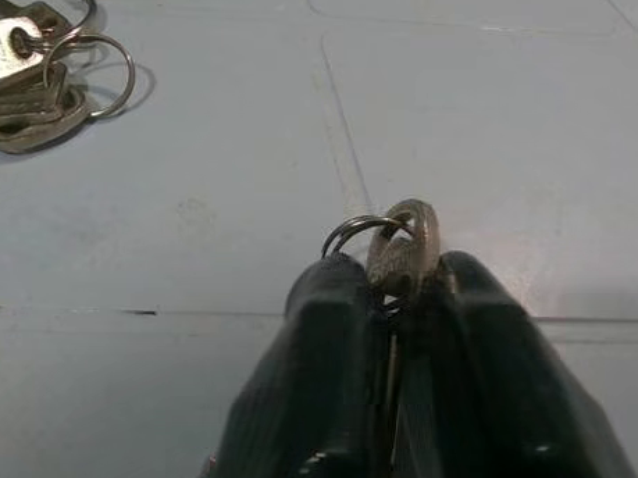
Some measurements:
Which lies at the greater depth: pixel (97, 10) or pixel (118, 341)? pixel (97, 10)
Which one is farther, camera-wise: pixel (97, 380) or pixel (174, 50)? pixel (174, 50)
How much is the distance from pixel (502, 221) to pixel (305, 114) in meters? 0.055 m
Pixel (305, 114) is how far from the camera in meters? 0.143 m
